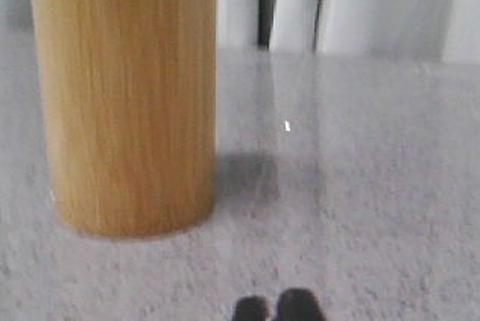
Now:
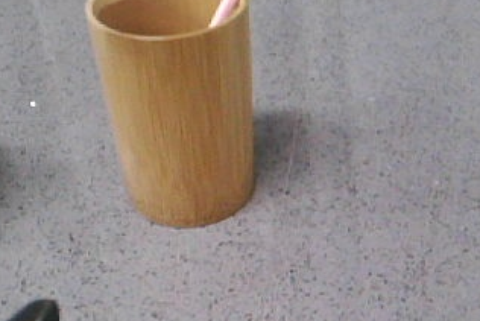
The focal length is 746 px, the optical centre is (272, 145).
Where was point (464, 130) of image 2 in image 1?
[459, 175]
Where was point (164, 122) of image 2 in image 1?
[107, 75]
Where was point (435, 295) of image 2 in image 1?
[440, 312]
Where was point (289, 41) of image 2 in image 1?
[261, 105]
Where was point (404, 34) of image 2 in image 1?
[387, 105]
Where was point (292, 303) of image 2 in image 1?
hidden
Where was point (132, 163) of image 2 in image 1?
[64, 146]
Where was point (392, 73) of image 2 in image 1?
[375, 132]
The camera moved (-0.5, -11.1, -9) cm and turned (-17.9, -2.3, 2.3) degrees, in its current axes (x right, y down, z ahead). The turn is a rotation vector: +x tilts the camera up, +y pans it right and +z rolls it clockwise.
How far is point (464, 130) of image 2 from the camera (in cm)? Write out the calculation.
Same point in image 1: (459, 175)
Lens distortion: small
With the camera's turn undone = (459, 175) rotated by (17.9, 2.3, -2.3) degrees = (496, -73)
Parallax in y = -73 - 130 = -203 px
Pixels from centre = -73 - 145 = -218 px
Depth = (focal length * move down - pixels from centre * move ahead) / parallax = (746 * (-11.1) - (-218) * (-9)) / (-203) = (-8280.6 - 1962) / (-203) = -10242.6 / (-203) = 50.5 cm
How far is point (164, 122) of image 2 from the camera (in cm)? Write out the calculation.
Same point in image 1: (107, 75)
Lens distortion: small
With the camera's turn undone = (107, 75) rotated by (17.9, 2.3, -2.3) degrees = (118, -167)
Parallax in y = -167 - 122 = -289 px
Pixels from centre = -167 - 145 = -312 px
Depth = (focal length * move down - pixels from centre * move ahead) / parallax = (746 * (-11.1) - (-312) * (-9)) / (-289) = (-8280.6 - 2808) / (-289) = -11088.6 / (-289) = 38.4 cm
